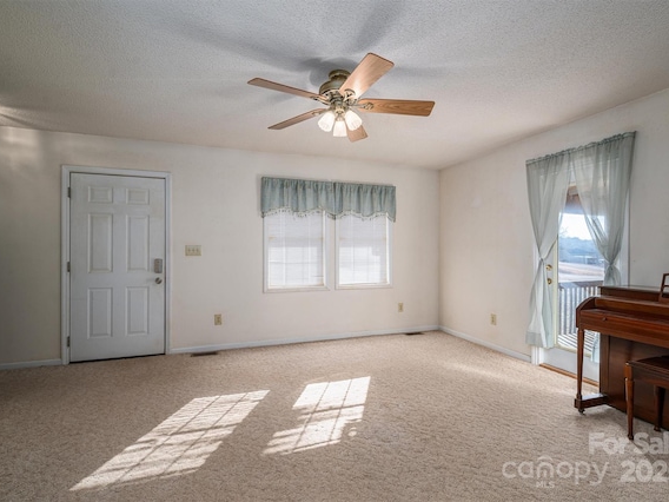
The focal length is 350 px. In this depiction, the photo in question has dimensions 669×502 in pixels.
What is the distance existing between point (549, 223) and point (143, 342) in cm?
458

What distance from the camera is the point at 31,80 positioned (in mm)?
2601

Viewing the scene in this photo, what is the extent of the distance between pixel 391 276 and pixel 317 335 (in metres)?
1.37

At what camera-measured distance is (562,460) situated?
80.0 inches

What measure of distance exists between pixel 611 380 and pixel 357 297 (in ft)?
9.41

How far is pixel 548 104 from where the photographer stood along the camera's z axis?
3.00m

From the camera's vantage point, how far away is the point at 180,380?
10.8 ft

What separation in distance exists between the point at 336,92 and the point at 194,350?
3.35 metres

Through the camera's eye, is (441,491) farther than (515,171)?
No

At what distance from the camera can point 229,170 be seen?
4351 millimetres

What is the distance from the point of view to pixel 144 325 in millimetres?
4016

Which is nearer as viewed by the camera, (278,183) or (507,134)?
(507,134)

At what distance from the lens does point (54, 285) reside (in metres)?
3.73

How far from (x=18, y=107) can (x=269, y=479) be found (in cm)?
366

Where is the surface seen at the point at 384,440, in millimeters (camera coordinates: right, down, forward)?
(319, 1206, 2249)

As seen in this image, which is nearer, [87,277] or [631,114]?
[631,114]

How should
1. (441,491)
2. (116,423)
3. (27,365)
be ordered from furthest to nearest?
(27,365), (116,423), (441,491)

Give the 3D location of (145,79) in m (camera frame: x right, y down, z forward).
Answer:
(-1.39, -1.26, 2.59)

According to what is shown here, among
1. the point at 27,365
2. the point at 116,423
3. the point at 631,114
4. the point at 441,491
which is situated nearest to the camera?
the point at 441,491

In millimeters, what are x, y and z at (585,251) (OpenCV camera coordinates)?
(2380, 5, 3344)

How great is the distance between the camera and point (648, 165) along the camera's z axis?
2.82 metres

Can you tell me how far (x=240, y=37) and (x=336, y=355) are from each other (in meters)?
3.22

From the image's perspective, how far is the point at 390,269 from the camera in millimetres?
5120
